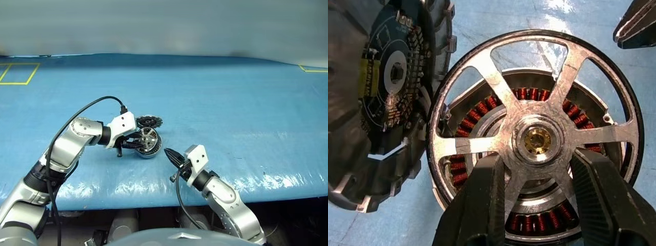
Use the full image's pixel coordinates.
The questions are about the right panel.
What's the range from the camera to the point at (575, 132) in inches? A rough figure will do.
4 inches.
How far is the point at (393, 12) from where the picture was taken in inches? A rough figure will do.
4 inches.
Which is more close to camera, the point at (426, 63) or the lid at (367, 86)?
The lid at (367, 86).
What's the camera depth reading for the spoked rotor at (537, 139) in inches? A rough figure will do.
4 inches.
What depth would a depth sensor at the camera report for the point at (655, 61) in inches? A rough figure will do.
7 inches.
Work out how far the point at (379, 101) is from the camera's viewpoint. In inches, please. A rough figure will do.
4 inches.
